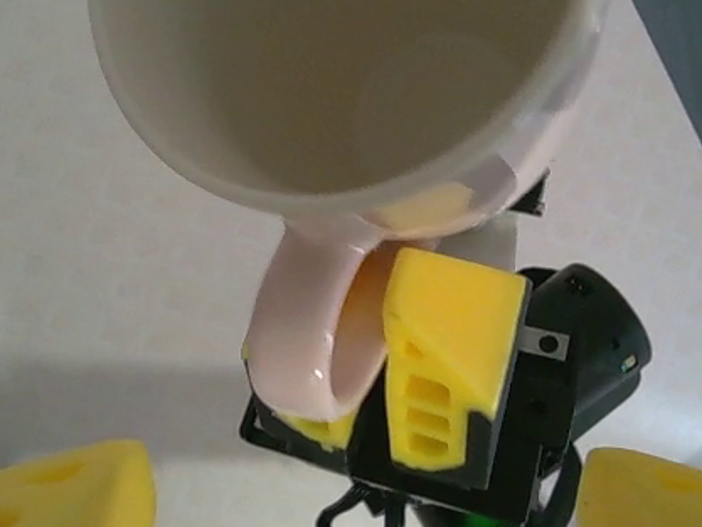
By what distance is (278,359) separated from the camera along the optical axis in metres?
0.13

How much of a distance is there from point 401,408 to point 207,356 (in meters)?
0.60

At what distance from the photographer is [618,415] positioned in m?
0.79

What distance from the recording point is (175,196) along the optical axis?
2.385ft

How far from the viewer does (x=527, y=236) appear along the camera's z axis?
2.590ft

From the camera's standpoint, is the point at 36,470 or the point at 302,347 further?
the point at 302,347

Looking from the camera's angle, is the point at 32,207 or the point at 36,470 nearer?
the point at 36,470

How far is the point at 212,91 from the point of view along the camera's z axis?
130 mm

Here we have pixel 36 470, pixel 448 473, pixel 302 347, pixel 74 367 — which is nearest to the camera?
pixel 36 470

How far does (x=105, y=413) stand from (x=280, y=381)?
0.63 metres

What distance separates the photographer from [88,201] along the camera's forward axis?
0.71m

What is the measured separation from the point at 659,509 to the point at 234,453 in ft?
2.27

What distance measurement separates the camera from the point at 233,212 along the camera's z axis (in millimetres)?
735

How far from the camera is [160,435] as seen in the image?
2.329ft

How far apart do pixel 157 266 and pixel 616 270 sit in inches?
21.38

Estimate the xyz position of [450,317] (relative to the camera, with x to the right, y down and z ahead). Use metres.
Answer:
(0.021, 0.012, 0.141)

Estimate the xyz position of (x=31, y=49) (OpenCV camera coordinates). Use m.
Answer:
(-0.346, -0.231, 0.717)
